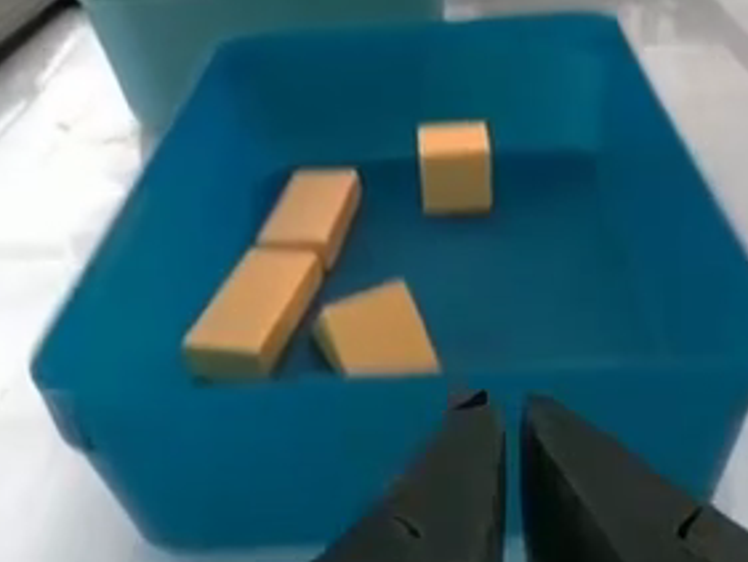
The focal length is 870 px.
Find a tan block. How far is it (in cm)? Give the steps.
Position in the image: (251, 315)
Endpoints: (219, 294), (291, 334)
Size in the image = √((291 - 219)² + (334 - 294)²) = 82 px
Physical size ≈ 3.3 cm
Distance = focal length · physical size / size in the image = 870 · 3.3 / 82 = 35.0 cm
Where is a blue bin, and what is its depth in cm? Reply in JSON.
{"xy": [594, 299], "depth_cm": 34.8}
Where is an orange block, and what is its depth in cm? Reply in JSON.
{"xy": [310, 219], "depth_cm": 38.2}
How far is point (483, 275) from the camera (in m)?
0.371
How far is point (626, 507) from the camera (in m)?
0.075
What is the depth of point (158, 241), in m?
0.308
